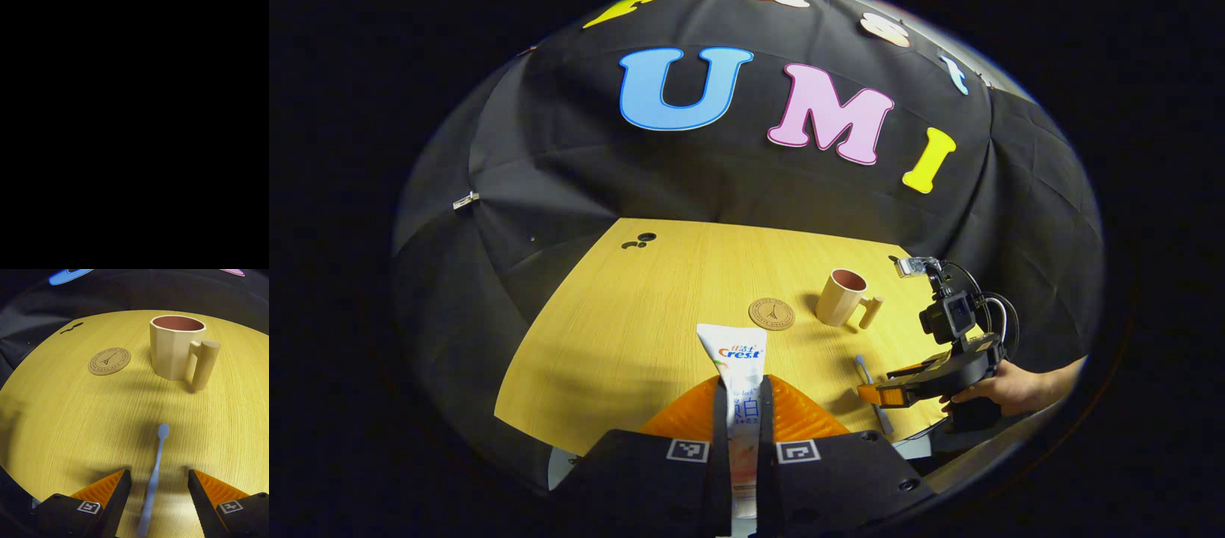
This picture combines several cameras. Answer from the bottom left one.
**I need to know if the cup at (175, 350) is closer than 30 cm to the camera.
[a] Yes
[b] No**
[a] Yes

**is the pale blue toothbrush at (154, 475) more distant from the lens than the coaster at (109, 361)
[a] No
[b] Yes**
[a] No

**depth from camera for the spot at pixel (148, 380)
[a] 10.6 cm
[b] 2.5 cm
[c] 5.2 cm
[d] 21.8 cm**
[d] 21.8 cm

